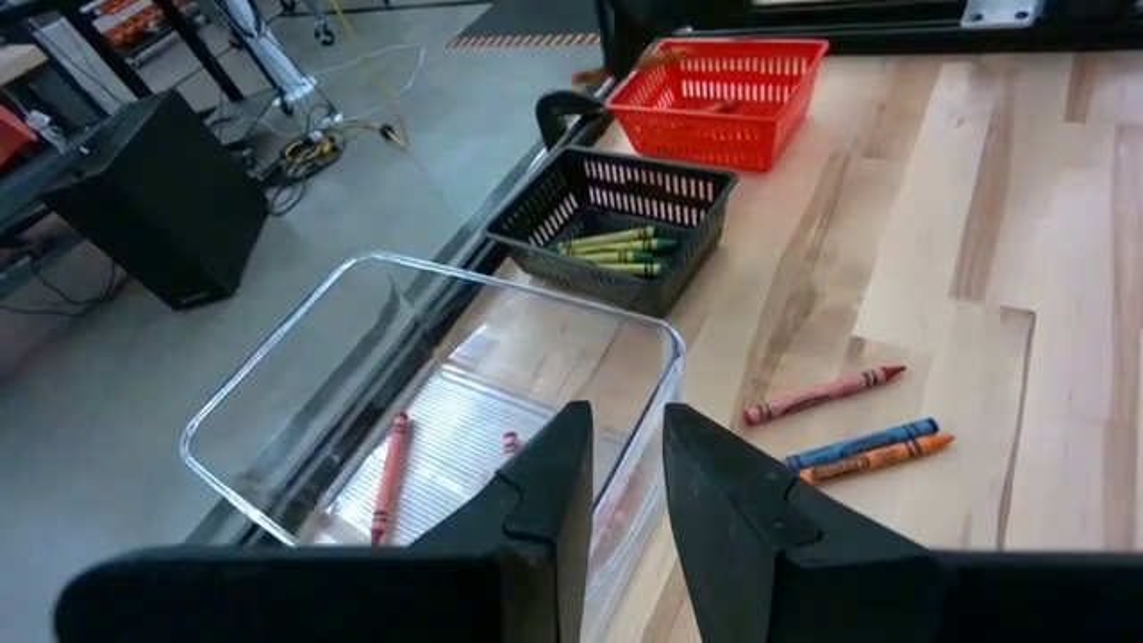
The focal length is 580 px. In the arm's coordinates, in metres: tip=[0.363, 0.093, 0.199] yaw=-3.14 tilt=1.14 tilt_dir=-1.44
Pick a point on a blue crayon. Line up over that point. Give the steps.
Blue crayon: pixel (827, 454)
Where the gripper would land: below the picture
Gap right in the picture ≈ 0.071 m
Gap up in the picture ≈ 0.099 m
Picture right, in the arm's axes = (cos(yaw), sin(yaw)) = (cos(-3.14), sin(-3.14)) = (-1.000, -0.002)
Picture up, in the arm's axes = (-sin(yaw), cos(yaw)) = (0.002, -1.000)
Move = gap right * picture right + gap up * picture up = 0.071 * (-1.000, -0.002) + 0.099 * (0.002, -1.000) = (-0.071, -0.099) m
Target = tip + move = (0.363, 0.093) + (-0.071, -0.099) = (0.292, -0.006) m
Length of the move = sqrt((-0.071)^2 + (-0.099)^2) = 0.122 m
Lined up to begin with (within 0.02 m)? 0.122 >= 0.02, so no
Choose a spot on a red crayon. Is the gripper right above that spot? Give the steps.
Red crayon: pixel (879, 375)
Where the gripper would land: below the picture
Gap right in the picture ≈ 0.110 m
Gap up in the picture ≈ 0.141 m
Picture right, in the arm's axes = (cos(yaw), sin(yaw)) = (cos(-3.14), sin(-3.14)) = (-1.000, -0.002)
Picture up, in the arm's axes = (-sin(yaw), cos(yaw)) = (0.002, -1.000)
Move = gap right * picture right + gap up * picture up = 0.110 * (-1.000, -0.002) + 0.141 * (0.002, -1.000) = (-0.110, -0.141) m
Target = tip + move = (0.363, 0.093) + (-0.110, -0.141) = (0.253, -0.048) m
Length of the move = sqrt((-0.110)^2 + (-0.141)^2) = 0.179 m
Lined up (within 0.02 m)? 0.179 >= 0.02, so no
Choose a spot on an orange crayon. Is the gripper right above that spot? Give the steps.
Orange crayon: pixel (895, 454)
Where the gripper would land: below the picture
Gap right in the picture ≈ 0.102 m
Gap up in the picture ≈ 0.094 m
Picture right, in the arm's axes = (cos(yaw), sin(yaw)) = (cos(-3.14), sin(-3.14)) = (-1.000, -0.002)
Picture up, in the arm's axes = (-sin(yaw), cos(yaw)) = (0.002, -1.000)
Move = gap right * picture right + gap up * picture up = 0.102 * (-1.000, -0.002) + 0.094 * (0.002, -1.000) = (-0.102, -0.094) m
Target = tip + move = (0.363, 0.093) + (-0.102, -0.094) = (0.261, -0.001) m
Length of the move = sqrt((-0.102)^2 + (-0.094)^2) = 0.139 m
Lined up (within 0.02 m)? 0.139 >= 0.02, so no
